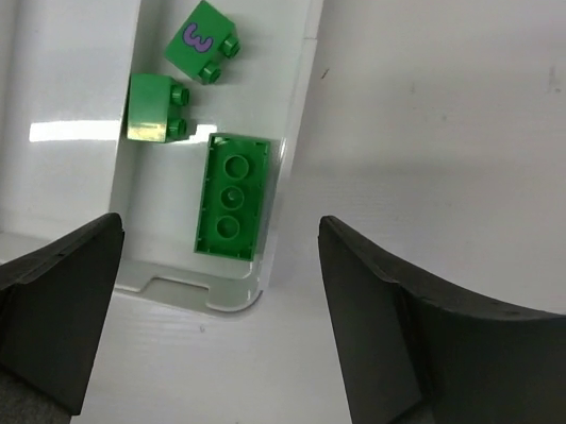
Horizontally, the white tray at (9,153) is offset from the gripper to the left.
Along the gripper's pointing direction, the green brick at (236,172) lies ahead of the fingertips by 5.7 centimetres.
The white tray sits 23.6 centimetres from the camera.
